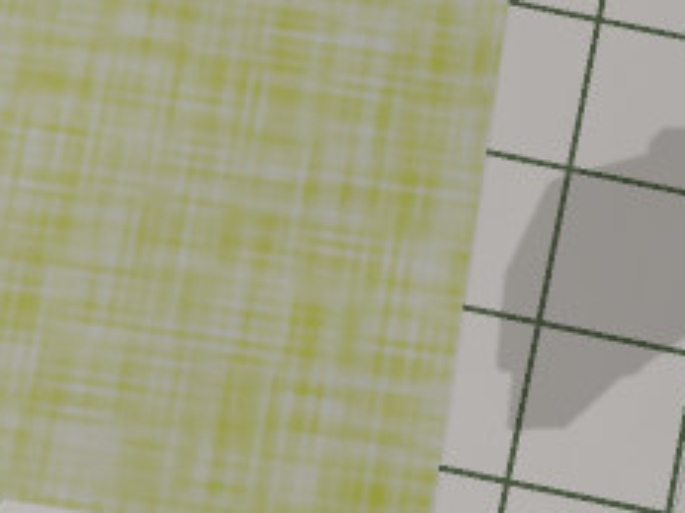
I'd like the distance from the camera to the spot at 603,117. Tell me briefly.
Roughly 26.8 cm from the viewpoint.
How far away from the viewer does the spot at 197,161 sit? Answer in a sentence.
The depth is 27.0 cm.
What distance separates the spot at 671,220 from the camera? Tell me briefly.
Close to 26.4 cm.
